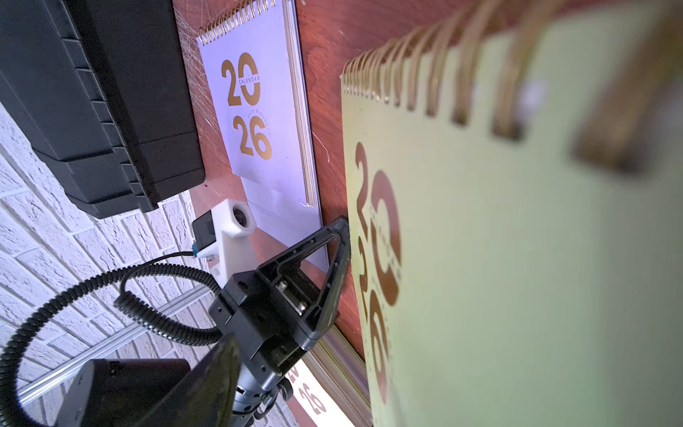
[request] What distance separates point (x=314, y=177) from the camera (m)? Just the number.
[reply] 0.197
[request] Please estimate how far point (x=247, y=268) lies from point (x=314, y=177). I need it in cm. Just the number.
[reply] 10.0
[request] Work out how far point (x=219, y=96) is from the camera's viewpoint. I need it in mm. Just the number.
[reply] 273
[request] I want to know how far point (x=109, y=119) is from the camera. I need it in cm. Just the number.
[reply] 29.1
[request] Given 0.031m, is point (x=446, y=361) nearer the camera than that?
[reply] No.
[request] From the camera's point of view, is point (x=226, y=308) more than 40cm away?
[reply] No.
